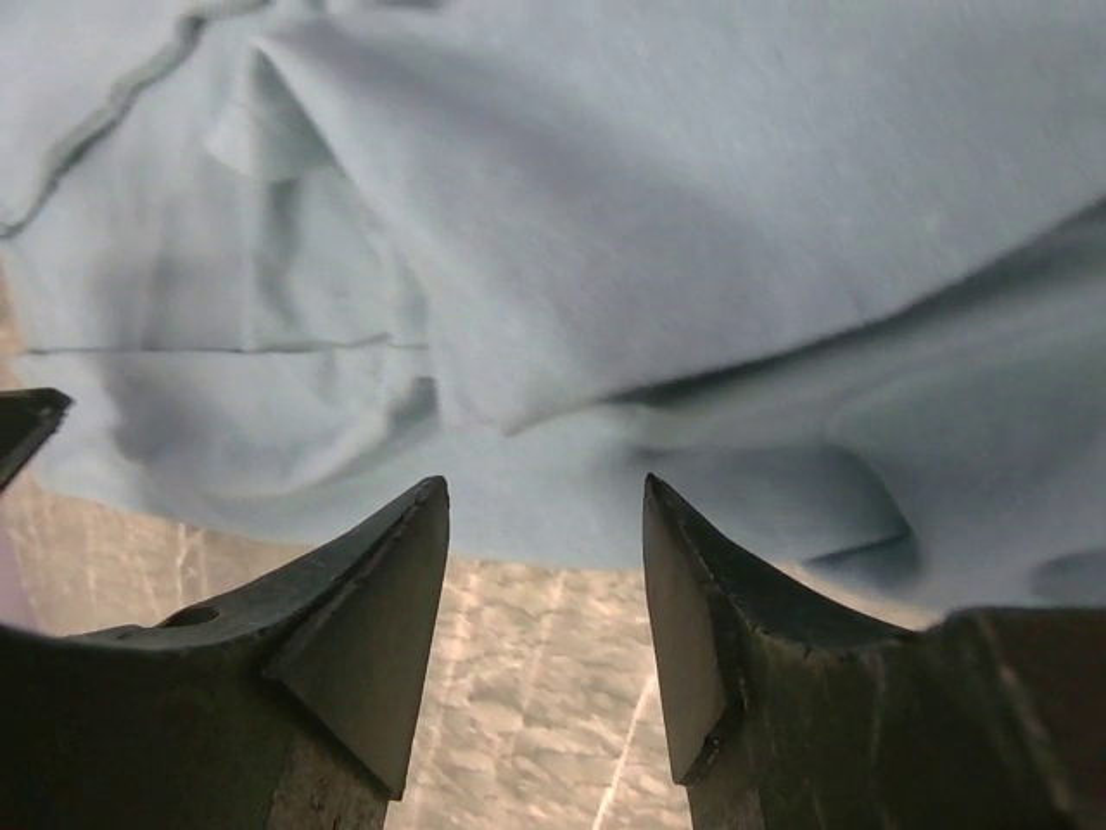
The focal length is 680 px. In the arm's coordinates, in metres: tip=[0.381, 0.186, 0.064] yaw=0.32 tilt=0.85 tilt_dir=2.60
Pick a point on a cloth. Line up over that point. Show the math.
Cloth: pixel (659, 229)
Spot straight below the gripper: (645, 445)
Gap right in the image ≈ 0.014 m
Gap up in the image ≈ 0.056 m
Image right, in the arm's axes = (cos(yaw), sin(yaw)) = (cos(0.32), sin(0.32)) = (0.949, 0.315)
Image up, in the arm's axes = (-sin(yaw), cos(yaw)) = (-0.315, 0.949)
Move = gap right * image right + gap up * image up = 0.014 * (0.949, 0.315) + 0.056 * (-0.315, 0.949) = (-0.004, 0.058) m
New position = tip + move = (0.381, 0.186) + (-0.004, 0.058) = (0.377, 0.244) m
Length of the move = sqrt((-0.004)^2 + 0.058^2) = 0.058 m
Lined up before moving (within 0.02 m)? 0.058 >= 0.02, so no
